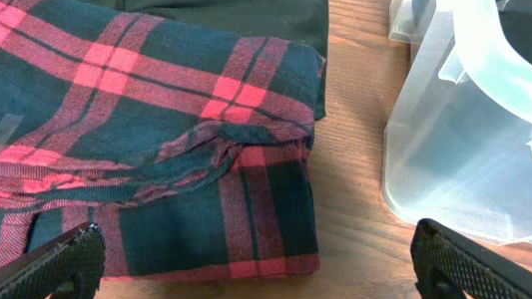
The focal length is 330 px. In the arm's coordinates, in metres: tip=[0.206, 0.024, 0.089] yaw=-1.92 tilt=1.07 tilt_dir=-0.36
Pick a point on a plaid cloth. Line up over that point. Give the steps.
Plaid cloth: at (155, 147)
Spot straight below the gripper: (243, 286)
Error right in the image ~ -0.049 m
Error up in the image ~ 0.063 m
Image right, in the arm's axes = (cos(yaw), sin(yaw)) = (cos(-1.92), sin(-1.92)) = (-0.342, -0.940)
Image up, in the arm's axes = (-sin(yaw), cos(yaw)) = (0.940, -0.342)
Move = error right * image right + error up * image up = -0.049 * (-0.342, -0.940) + 0.063 * (0.940, -0.342) = (0.076, 0.025) m
Target = tip + move = (0.206, 0.024) + (0.076, 0.025) = (0.282, 0.049) m
Length of the move = sqrt(0.076**2 + 0.025**2) = 0.080 m
Lined up before the move (within 0.02 m)? 0.080 >= 0.02, so no
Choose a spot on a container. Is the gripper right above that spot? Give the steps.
Container: at (476, 167)
Spot straight below the gripper: (243, 286)
Error right in the image ~ 0.088 m
Error up in the image ~ 0.032 m
Image right, in the arm's axes = (cos(yaw), sin(yaw)) = (cos(-1.92), sin(-1.92)) = (-0.342, -0.940)
Image up, in the arm's axes = (-sin(yaw), cos(yaw)) = (0.940, -0.342)
Move = error right * image right + error up * image up = 0.088 * (-0.342, -0.940) + 0.032 * (0.940, -0.342) = (0.000, -0.094) m
Target = tip + move = (0.206, 0.024) + (0.000, -0.094) = (0.206, -0.070) m
Length of the move = sqrt(0.000**2 + (-0.094)**2) = 0.094 m
Lined up (within 0.02 m)? 0.094 >= 0.02, so no
